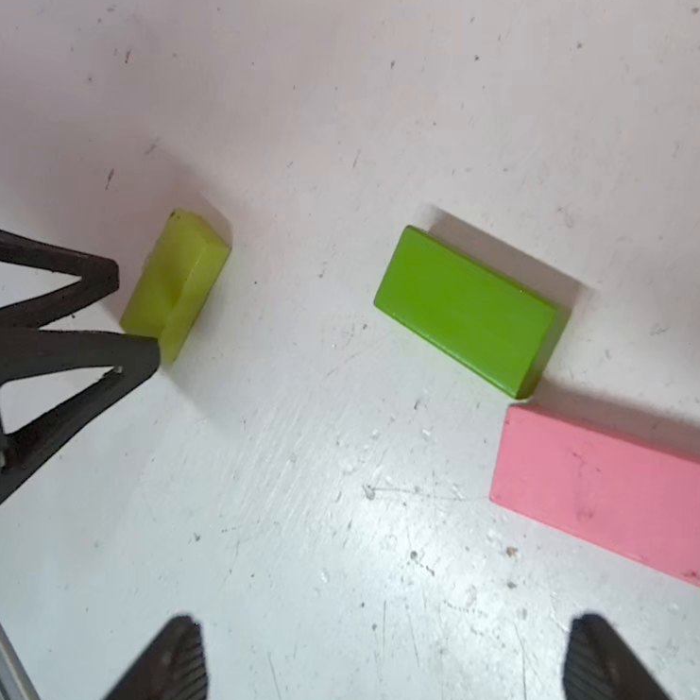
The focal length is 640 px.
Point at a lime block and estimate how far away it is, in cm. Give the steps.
Position in the image: (186, 281)
Edge pixels: (143, 272), (206, 302)
Apparent size = √((206 − 143)² + (302 − 272)²) = 70 px
Real size ≈ 3.3 cm
Depth = focal length × real size / apparent size = 640 × 3.3 / 70 = 30.2 cm
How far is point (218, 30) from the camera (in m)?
0.302
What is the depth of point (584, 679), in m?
0.086
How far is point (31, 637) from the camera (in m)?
0.329
